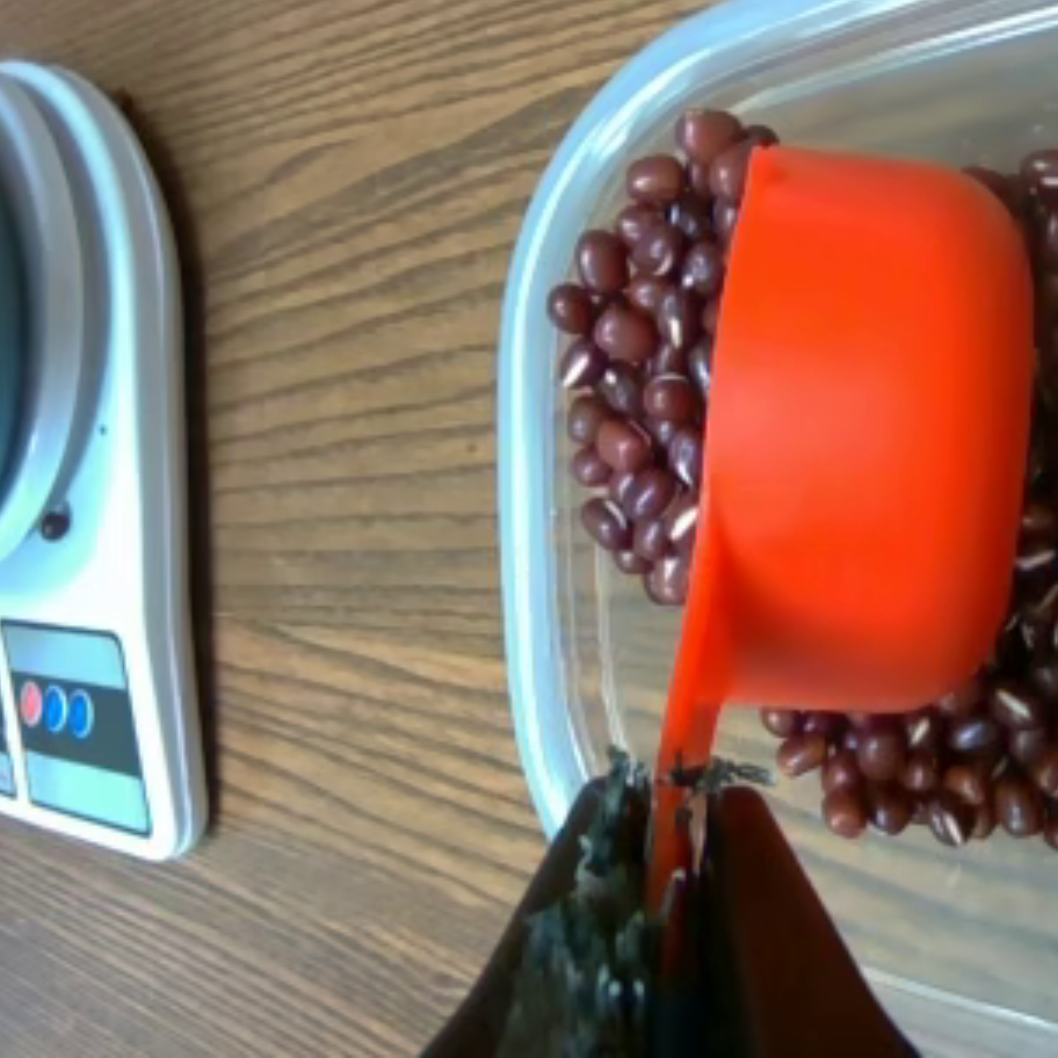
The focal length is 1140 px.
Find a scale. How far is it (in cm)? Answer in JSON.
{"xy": [40, 635], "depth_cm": 31.2}
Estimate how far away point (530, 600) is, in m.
0.136
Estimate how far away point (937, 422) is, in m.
0.109
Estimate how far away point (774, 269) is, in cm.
11.1
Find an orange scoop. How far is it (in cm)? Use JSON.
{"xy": [875, 311], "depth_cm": 11.0}
